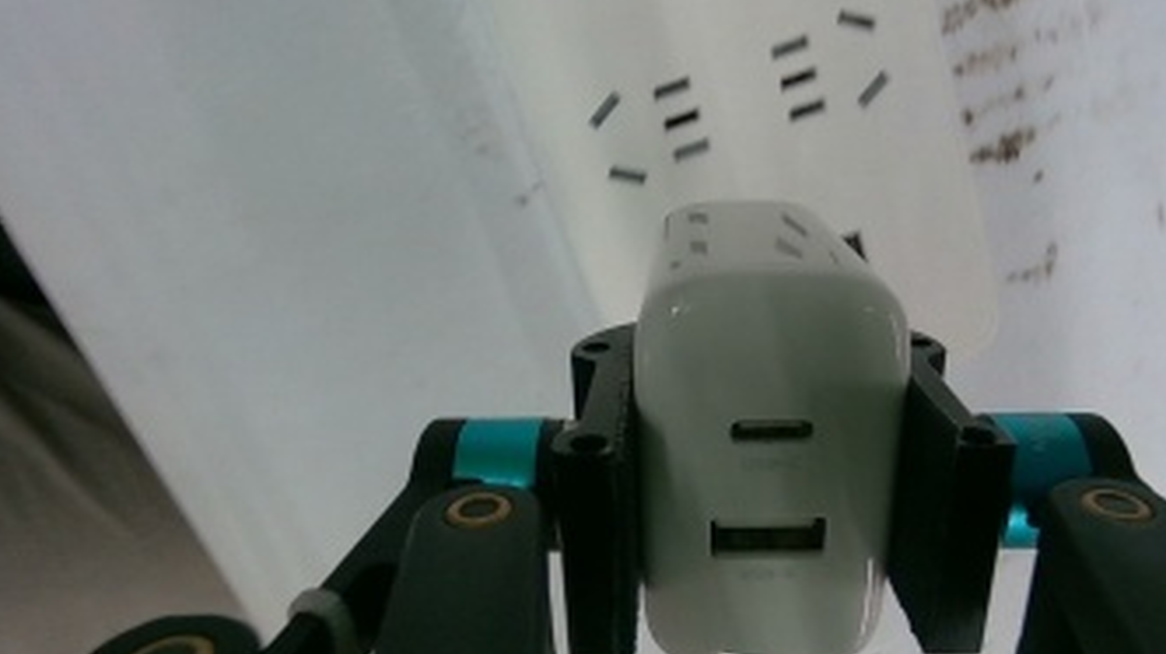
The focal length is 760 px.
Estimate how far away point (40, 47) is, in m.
0.172
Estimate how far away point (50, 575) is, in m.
0.335
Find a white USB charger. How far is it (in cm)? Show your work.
Pixel: (772, 477)
Opposite edges: (642, 435), (898, 435)
Size in pixels = 898 - 642 = 256 px
Real size ≈ 3.1 cm
Distance = focal length × real size / size in pixels = 760 × 3.1 / 256 = 9.2 cm
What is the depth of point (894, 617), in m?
0.232
